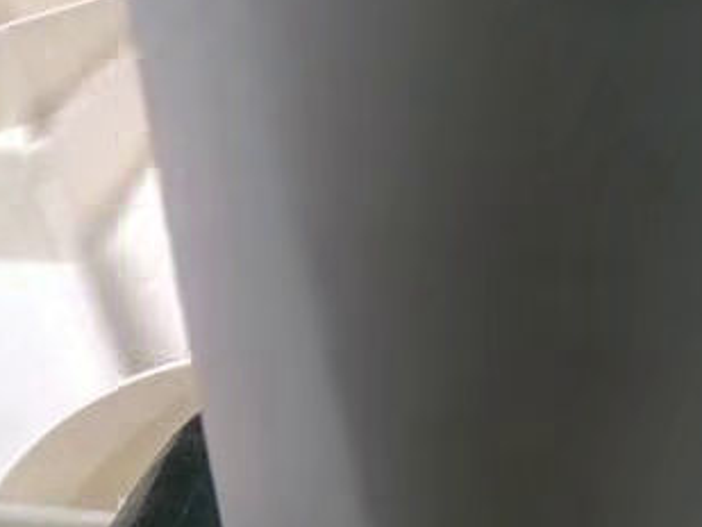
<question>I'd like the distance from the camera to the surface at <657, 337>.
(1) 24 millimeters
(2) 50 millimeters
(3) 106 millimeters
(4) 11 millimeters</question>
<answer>(2)</answer>
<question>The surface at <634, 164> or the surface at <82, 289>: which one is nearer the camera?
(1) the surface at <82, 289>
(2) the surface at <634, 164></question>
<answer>(2)</answer>
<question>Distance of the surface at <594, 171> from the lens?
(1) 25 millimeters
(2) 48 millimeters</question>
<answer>(2)</answer>
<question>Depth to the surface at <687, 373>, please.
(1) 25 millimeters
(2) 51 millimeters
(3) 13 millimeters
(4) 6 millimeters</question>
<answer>(2)</answer>
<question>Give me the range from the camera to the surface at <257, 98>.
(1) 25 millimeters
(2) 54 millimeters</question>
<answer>(2)</answer>
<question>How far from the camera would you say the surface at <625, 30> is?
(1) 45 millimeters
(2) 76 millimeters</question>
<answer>(1)</answer>
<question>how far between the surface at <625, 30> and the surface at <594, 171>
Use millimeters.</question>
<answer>7 millimeters</answer>
